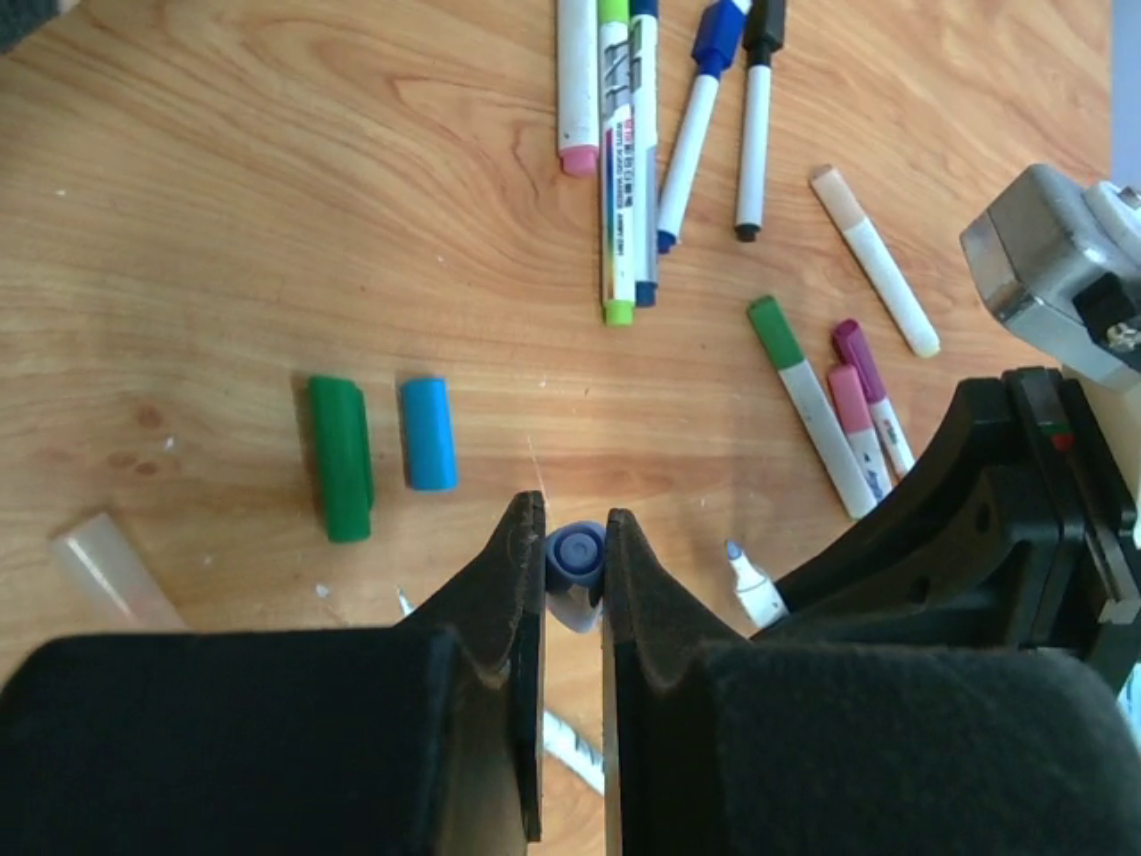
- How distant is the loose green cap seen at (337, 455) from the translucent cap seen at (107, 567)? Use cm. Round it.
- I get 5 centimetres.
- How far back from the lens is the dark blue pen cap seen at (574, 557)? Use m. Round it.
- I'd say 0.13 metres.
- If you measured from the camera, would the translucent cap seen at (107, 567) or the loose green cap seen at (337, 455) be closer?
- The translucent cap, it seems.
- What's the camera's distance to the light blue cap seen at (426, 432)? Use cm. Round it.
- Somewhere near 19 centimetres.
